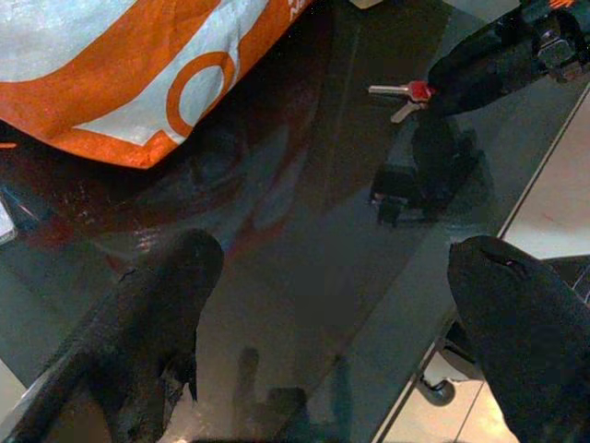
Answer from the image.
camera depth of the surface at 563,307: 68 mm
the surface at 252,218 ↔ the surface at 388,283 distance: 98 mm
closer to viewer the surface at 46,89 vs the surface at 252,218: The surface at 46,89
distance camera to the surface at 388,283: 238 mm
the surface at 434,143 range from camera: 279 mm
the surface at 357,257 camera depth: 244 mm
